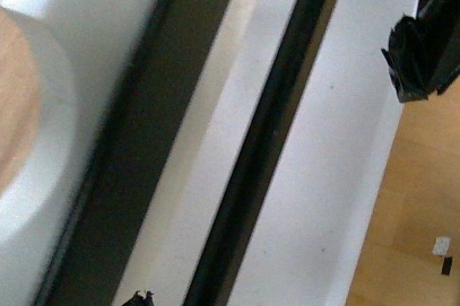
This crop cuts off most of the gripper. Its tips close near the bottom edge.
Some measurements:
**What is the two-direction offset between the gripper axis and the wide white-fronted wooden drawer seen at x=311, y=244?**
The in-plane displacement from the gripper axis to the wide white-fronted wooden drawer seen at x=311, y=244 amounts to 0.5 centimetres to the right and 8.0 centimetres down.

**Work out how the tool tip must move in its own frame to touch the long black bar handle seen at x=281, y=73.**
That's 1.0 centimetres to the left, 4.2 centimetres up and 3.4 centimetres forward.

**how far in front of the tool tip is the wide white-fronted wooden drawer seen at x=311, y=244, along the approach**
Something like 13.6 centimetres.

